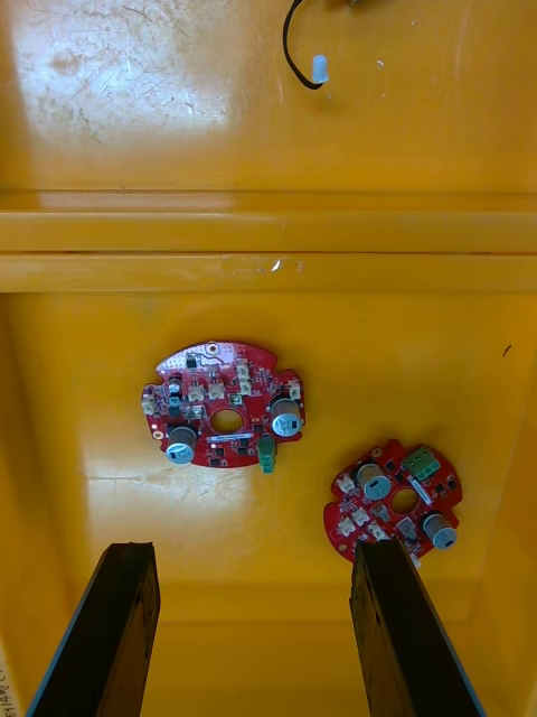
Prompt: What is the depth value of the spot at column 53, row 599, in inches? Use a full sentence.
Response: The spot at column 53, row 599 lies at roughly 11.7 in from the camera.

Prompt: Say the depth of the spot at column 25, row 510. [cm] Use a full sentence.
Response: The z-distance from the camera to the spot at column 25, row 510 is 26.3 cm.

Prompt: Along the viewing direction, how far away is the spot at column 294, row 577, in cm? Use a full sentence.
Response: The spot at column 294, row 577 lies at roughly 31.2 cm from the camera.

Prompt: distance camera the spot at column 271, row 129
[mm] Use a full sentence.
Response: The depth of the spot at column 271, row 129 is 210 mm.

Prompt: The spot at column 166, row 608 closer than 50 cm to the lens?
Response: Yes.

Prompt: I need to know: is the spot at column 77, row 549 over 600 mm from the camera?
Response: No.

